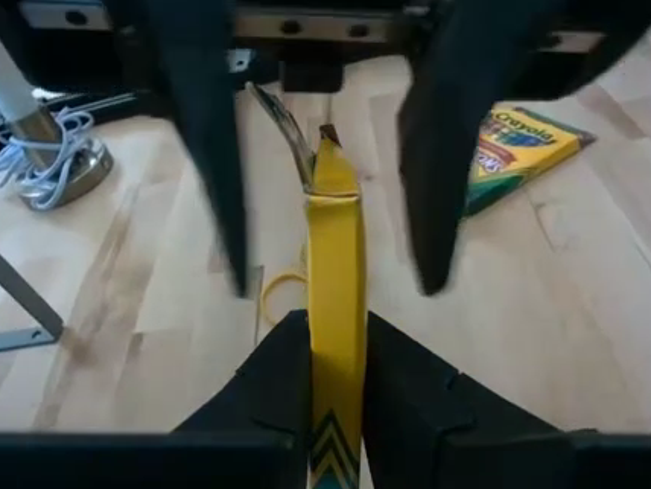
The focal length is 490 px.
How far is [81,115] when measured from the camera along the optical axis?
0.505 metres

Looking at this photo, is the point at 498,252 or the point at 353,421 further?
the point at 498,252

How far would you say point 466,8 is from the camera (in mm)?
120

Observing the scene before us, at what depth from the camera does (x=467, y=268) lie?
11.58 inches

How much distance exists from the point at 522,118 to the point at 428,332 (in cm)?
19.5

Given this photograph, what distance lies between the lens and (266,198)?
38.6 centimetres

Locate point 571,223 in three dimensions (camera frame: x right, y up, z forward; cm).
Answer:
(14.5, 1.3, 30.3)

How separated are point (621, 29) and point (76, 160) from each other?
457 mm

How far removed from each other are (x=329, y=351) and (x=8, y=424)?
0.950ft

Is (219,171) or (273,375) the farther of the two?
(219,171)

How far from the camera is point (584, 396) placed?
22.7 cm

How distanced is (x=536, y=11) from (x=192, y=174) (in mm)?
359

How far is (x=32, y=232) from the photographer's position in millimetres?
429

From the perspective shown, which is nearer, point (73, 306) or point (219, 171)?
point (219, 171)

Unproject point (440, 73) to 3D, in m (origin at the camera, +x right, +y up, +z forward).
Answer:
(0.028, 0.042, 0.123)

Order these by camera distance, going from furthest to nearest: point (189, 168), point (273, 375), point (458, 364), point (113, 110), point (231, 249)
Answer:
point (113, 110), point (189, 168), point (458, 364), point (231, 249), point (273, 375)

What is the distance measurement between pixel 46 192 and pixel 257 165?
0.670 feet

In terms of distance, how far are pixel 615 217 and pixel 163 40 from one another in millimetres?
280

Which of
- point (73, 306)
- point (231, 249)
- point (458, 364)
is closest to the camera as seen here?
point (231, 249)

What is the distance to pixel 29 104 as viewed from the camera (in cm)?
42.6

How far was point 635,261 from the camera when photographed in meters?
0.274

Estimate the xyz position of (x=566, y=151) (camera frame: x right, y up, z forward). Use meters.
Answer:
(0.160, 0.062, 0.341)

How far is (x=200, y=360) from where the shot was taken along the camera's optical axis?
28.6 centimetres
